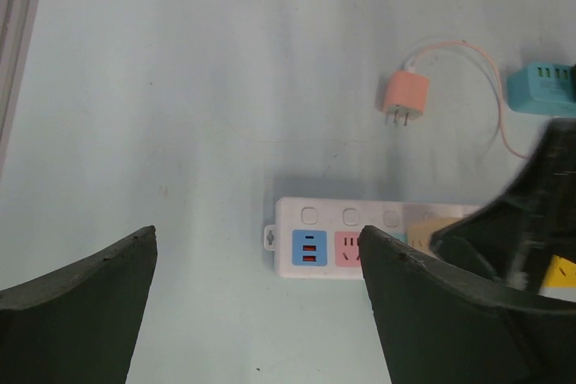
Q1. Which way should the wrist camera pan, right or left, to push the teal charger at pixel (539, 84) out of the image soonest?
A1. left

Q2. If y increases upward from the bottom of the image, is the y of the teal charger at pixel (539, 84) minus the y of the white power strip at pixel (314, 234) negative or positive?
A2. positive

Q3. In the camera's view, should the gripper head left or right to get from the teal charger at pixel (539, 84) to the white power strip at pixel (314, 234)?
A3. left

